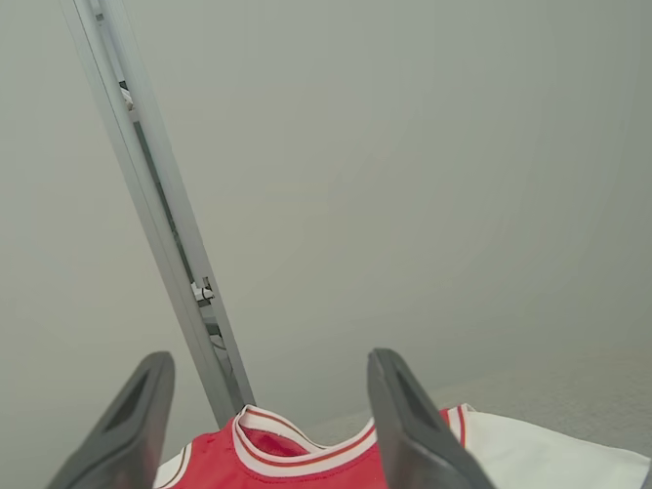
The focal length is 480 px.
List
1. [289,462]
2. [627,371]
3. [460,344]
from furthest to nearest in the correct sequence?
[460,344]
[627,371]
[289,462]

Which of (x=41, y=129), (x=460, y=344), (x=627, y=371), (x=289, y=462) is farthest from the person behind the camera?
(x=460, y=344)

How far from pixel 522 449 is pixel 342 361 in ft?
1.36

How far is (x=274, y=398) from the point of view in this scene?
718 millimetres

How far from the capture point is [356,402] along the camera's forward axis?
72.9cm

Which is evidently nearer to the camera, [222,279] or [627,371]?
[627,371]

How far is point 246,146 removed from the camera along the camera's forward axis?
66.5cm

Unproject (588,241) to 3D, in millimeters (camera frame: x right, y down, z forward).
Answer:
(363, -2, 719)

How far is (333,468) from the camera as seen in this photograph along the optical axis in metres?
0.34

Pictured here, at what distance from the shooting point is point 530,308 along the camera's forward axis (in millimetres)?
728

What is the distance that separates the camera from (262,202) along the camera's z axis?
67.7 centimetres

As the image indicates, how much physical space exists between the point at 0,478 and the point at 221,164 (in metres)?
0.61

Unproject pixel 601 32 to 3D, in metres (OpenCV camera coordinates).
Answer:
(0.352, -0.272, 0.678)

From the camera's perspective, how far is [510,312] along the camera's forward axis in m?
0.73

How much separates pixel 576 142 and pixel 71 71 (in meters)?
0.68

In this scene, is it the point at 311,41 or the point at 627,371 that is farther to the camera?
the point at 311,41

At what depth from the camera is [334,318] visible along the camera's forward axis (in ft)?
2.33

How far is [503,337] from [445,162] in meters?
0.27

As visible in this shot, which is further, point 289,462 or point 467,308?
point 467,308

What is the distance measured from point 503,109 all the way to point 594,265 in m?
0.26

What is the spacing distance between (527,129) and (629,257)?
235mm

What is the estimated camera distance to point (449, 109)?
680mm

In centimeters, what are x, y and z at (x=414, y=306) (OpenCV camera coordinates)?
(12.6, 9.2, 71.6)
